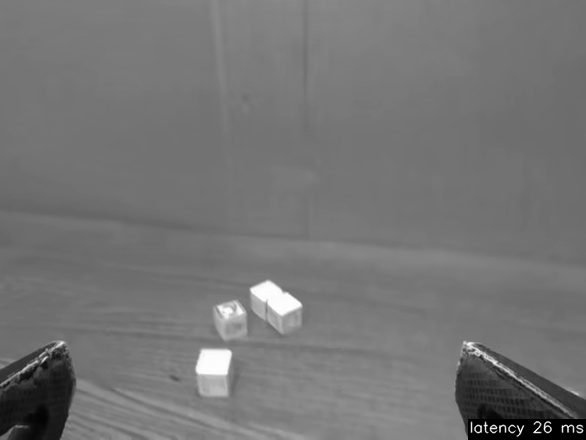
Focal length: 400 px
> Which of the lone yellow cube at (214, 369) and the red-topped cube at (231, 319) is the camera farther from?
the red-topped cube
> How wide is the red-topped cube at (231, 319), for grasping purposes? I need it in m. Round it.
around 0.04 m
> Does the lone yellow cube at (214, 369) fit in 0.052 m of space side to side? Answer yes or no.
yes
